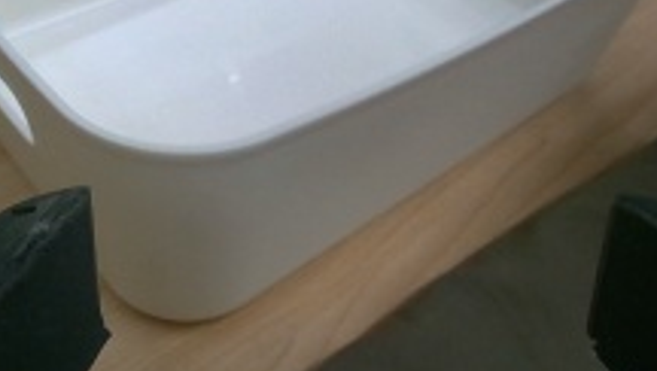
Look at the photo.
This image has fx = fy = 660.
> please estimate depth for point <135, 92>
around 0.285 m
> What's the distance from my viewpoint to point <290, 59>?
around 0.315 m
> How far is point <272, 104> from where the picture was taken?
around 0.293 m
